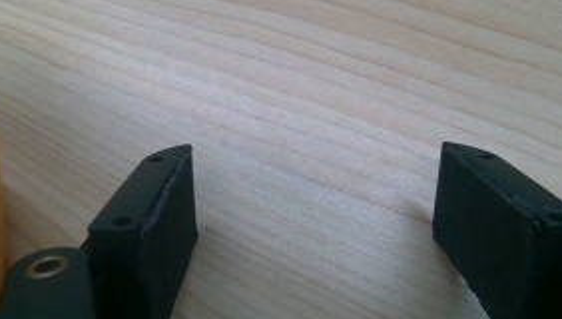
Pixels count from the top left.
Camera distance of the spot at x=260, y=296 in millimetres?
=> about 106 mm
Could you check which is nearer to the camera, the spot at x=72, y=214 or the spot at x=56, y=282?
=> the spot at x=56, y=282
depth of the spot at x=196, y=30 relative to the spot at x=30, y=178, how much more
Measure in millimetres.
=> about 28 mm
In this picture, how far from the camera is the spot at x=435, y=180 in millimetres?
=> about 122 mm
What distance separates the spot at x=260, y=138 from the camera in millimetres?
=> about 128 mm
